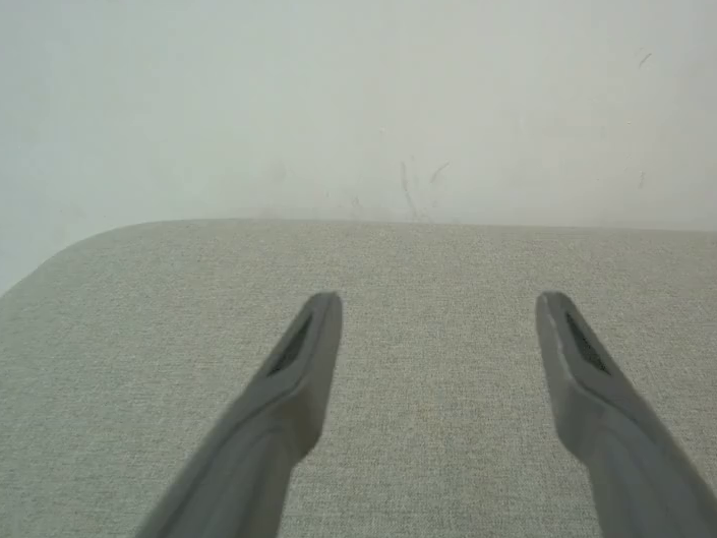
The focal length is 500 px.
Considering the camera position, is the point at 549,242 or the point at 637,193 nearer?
the point at 549,242

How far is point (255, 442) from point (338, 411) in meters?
0.189

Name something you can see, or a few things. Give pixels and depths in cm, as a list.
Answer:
- scuffed white wall [420, 36]: 46.4 cm

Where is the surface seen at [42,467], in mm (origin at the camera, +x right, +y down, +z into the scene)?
(-142, 90, 258)

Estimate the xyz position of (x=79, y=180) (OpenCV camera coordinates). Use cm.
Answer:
(-32.1, -10.5, 63.9)

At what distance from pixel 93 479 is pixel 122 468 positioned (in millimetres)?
12

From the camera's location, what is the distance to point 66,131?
23.67 inches

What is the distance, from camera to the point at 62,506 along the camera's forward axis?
0.239 m

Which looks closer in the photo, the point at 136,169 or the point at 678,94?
the point at 678,94

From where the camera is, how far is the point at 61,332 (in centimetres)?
34.9

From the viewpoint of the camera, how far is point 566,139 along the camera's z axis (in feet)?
1.611

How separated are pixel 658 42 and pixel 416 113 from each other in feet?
0.813

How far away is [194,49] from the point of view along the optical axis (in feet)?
1.697

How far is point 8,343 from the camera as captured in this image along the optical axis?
1.140ft

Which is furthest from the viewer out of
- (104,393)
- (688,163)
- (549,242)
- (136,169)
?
(136,169)

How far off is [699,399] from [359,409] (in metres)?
0.168

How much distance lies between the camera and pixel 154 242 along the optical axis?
449 mm

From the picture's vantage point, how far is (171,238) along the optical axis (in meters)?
0.454
